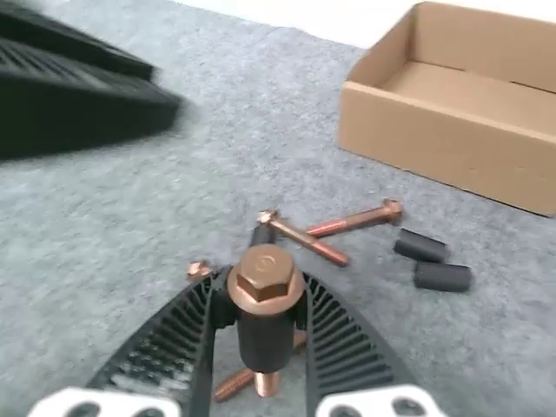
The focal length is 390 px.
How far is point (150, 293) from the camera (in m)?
0.28
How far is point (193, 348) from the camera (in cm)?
9.2
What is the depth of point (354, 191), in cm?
33.4
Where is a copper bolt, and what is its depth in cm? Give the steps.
Pixel: (388, 213)
Endpoints: (312, 226), (401, 208)
Apparent size = sqrt((401 - 312)**2 + (226 - 208)**2) = 91 px
Actual size ~ 7.0 cm
Distance = focal length * actual size / apparent size = 390 * 7.0 / 91 = 30.0 cm
